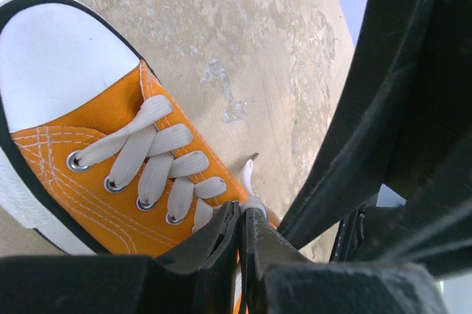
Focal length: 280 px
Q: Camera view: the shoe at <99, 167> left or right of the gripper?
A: left
